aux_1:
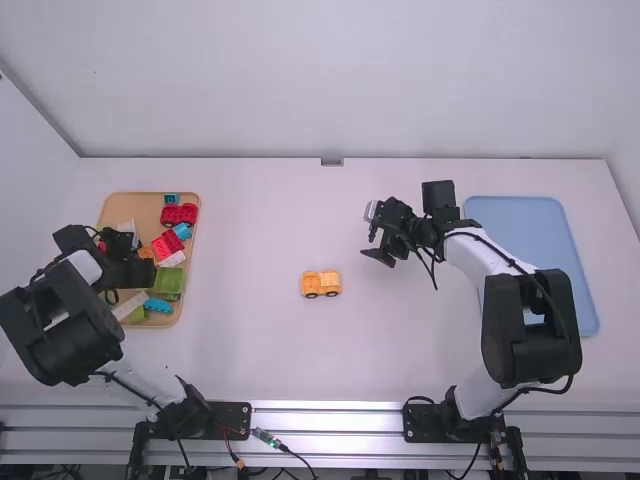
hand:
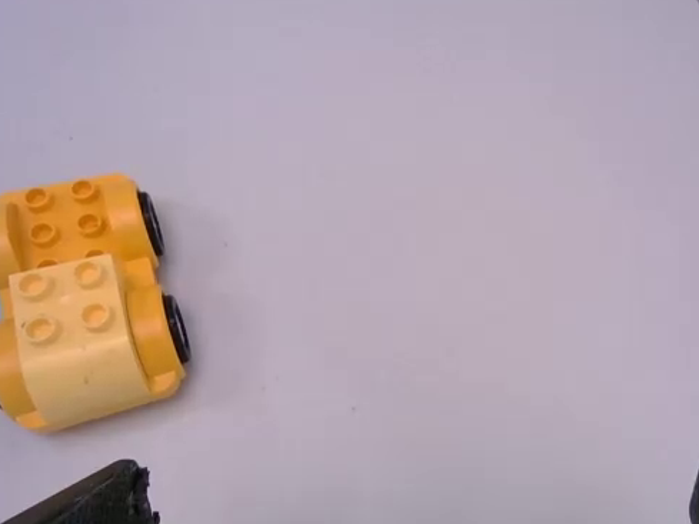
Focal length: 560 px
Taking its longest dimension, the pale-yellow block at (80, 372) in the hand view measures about 5.2 centimetres.
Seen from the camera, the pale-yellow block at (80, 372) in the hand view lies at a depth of 17.7 centimetres.
